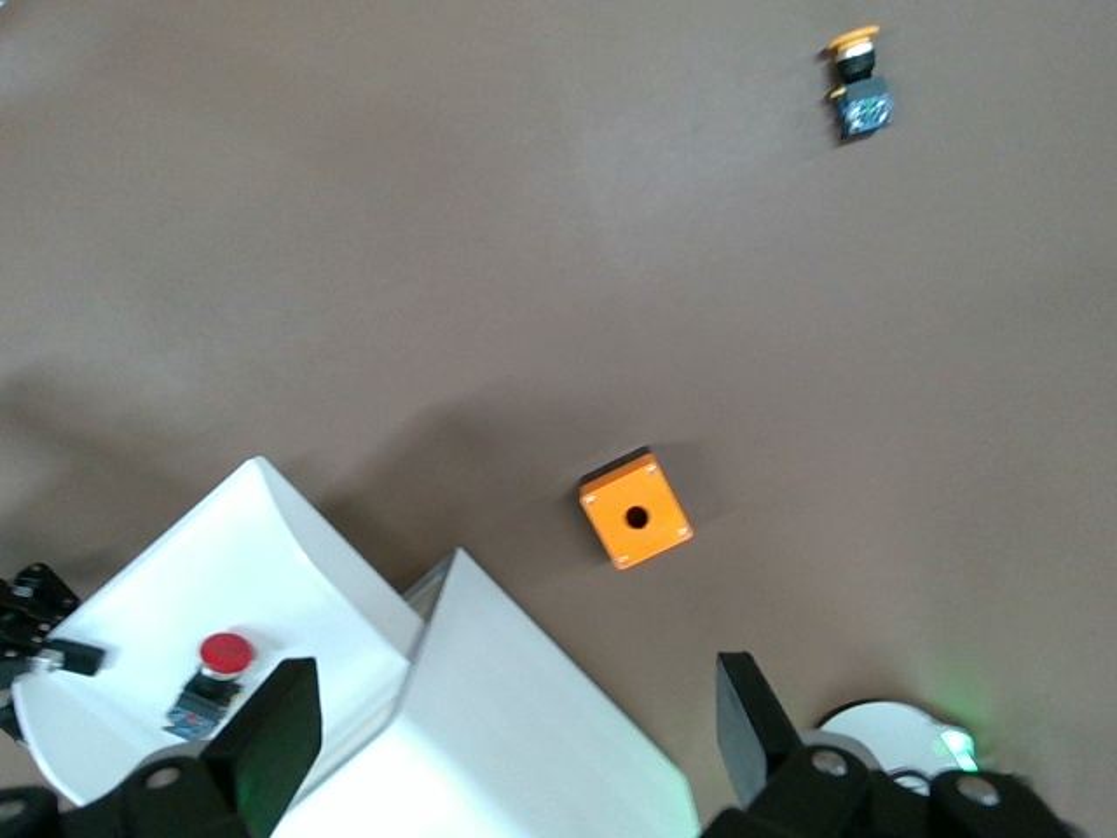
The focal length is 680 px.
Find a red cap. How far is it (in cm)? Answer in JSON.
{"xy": [227, 653], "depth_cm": 52.4}
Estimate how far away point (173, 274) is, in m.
0.618
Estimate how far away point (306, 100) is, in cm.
58.2
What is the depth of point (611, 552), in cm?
60.0
